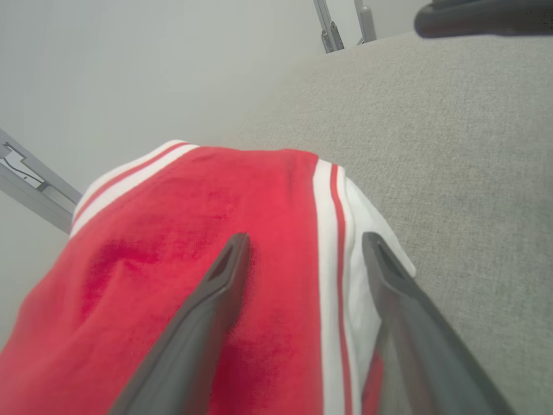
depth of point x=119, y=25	20 inches
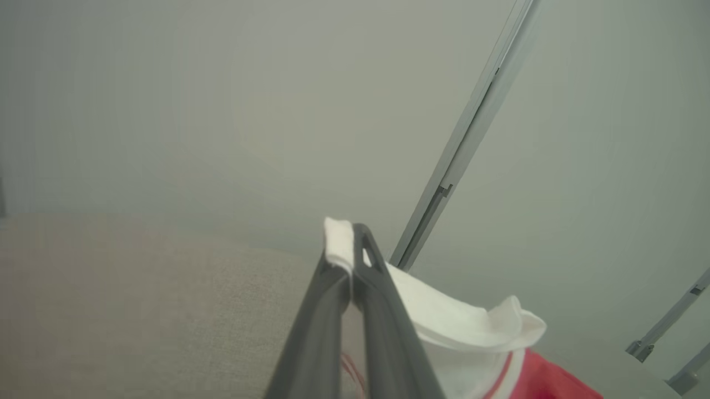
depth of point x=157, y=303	9 inches
